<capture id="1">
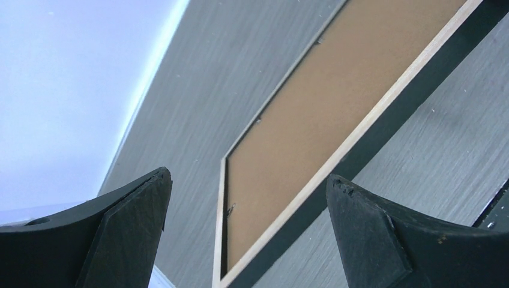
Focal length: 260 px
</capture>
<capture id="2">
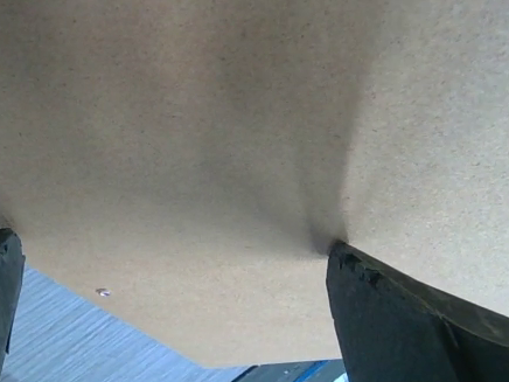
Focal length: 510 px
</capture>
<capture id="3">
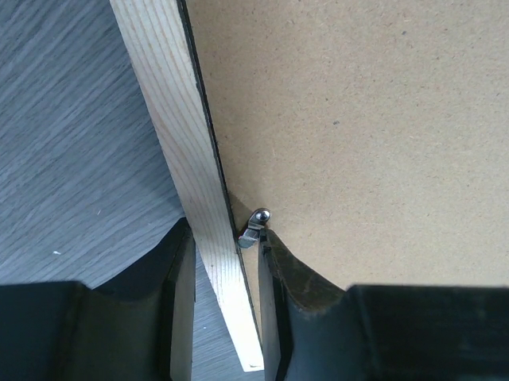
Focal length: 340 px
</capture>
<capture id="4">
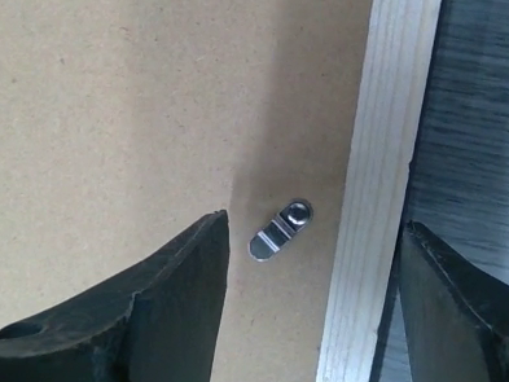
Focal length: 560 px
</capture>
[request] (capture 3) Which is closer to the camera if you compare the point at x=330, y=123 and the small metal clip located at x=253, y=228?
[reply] the point at x=330, y=123
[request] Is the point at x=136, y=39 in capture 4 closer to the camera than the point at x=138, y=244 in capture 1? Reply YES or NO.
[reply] NO
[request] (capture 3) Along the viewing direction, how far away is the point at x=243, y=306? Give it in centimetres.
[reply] 17.4 cm
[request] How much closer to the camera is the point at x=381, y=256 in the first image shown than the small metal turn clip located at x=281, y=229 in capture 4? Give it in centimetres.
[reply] 7.4 cm
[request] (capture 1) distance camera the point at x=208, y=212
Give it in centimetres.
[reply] 57.3 cm
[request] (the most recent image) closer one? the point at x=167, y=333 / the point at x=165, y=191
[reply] the point at x=167, y=333
